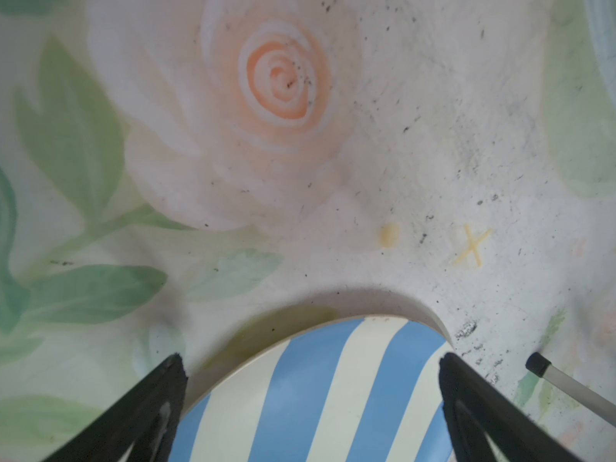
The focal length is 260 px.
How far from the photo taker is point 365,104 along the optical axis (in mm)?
107

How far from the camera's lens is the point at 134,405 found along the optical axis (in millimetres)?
71

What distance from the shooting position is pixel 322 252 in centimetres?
12.1

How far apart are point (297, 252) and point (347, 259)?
0.086 ft

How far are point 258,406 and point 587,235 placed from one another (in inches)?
10.18

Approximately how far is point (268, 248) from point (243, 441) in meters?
0.097

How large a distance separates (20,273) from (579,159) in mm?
289

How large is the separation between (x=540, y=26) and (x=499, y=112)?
0.043 meters

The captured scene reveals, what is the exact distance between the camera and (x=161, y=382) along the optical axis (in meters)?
0.080

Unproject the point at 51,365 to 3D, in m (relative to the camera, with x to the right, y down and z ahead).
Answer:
(-0.093, 0.046, 0.099)

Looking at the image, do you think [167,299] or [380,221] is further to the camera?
[380,221]

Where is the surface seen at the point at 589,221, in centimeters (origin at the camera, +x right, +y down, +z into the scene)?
(21.1, -0.7, 18.8)

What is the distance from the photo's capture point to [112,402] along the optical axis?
0.360 ft

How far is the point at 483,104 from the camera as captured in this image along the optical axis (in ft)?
0.415

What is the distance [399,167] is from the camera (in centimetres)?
12.1

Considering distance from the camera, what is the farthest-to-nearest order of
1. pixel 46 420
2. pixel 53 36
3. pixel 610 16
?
pixel 610 16, pixel 46 420, pixel 53 36

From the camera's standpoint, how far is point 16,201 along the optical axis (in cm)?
8.2

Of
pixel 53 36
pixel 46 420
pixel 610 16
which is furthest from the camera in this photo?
pixel 610 16

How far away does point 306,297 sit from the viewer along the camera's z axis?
0.413ft

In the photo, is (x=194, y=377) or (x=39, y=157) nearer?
(x=39, y=157)

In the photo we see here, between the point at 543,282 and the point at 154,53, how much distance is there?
26.6 cm

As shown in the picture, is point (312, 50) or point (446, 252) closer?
point (312, 50)

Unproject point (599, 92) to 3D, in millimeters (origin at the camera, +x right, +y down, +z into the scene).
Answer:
(180, -80, 152)
